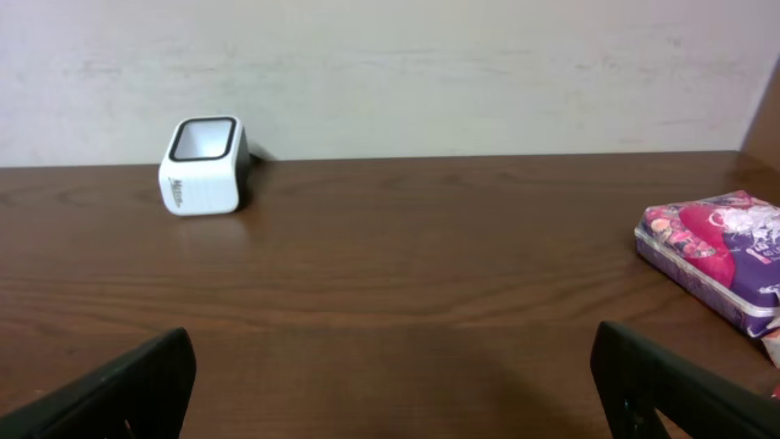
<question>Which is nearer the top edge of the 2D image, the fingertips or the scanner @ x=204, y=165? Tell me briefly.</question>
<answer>The scanner @ x=204, y=165 is nearer the top of the 2D image than the fingertips.</answer>
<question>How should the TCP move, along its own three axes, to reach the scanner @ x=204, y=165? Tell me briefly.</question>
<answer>Shift 8.1 inches left, 2.3 inches down and 13.9 inches forward.</answer>
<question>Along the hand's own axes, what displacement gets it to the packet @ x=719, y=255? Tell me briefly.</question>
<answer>Move 10.5 inches right, 3.4 inches down and 8.0 inches forward.</answer>
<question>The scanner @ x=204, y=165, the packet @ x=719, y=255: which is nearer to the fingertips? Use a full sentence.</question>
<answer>Checking the scanner @ x=204, y=165 against the packet @ x=719, y=255, the one nearer my gripper is the packet.</answer>
